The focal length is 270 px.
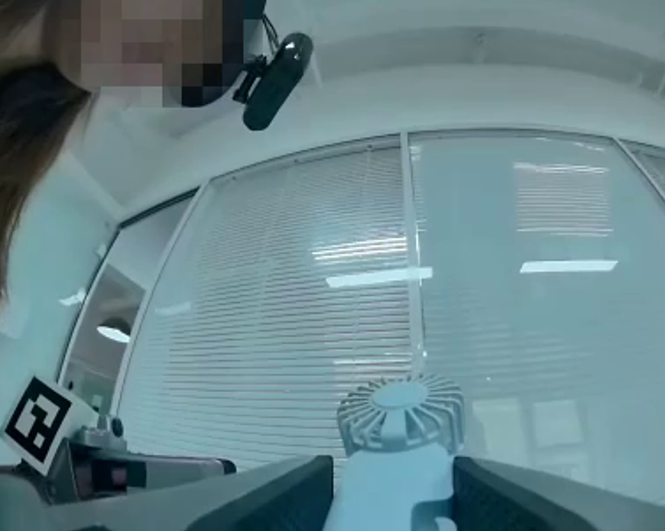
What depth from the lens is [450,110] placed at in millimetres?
1265

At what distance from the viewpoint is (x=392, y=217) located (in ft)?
3.00

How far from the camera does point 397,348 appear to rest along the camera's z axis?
0.61m

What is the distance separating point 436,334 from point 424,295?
11.8 cm

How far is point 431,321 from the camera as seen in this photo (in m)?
0.62

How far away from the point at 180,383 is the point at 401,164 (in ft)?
3.78

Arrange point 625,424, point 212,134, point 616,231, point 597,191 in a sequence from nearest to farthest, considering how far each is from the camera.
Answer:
point 625,424
point 616,231
point 597,191
point 212,134

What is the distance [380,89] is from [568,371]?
190.3 cm

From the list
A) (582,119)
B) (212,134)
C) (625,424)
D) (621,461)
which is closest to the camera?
(621,461)

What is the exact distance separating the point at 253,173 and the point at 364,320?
3.690ft

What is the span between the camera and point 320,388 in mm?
619

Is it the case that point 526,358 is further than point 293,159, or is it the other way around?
point 293,159

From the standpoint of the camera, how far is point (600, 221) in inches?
24.94

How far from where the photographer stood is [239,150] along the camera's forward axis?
1.67 m

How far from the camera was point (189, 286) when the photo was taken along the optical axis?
1.06 meters

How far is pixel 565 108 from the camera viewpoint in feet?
3.58

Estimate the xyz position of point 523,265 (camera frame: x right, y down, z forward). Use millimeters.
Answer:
(528, -24, 634)

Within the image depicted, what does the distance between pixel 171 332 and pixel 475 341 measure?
102.2 centimetres

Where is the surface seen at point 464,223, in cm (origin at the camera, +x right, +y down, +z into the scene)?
(41.2, -15.1, 79.2)

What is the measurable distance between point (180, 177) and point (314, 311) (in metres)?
1.60

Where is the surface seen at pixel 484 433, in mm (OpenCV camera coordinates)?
(309, 344, 417)

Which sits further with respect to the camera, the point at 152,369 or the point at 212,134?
the point at 212,134

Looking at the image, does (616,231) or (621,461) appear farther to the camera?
(616,231)
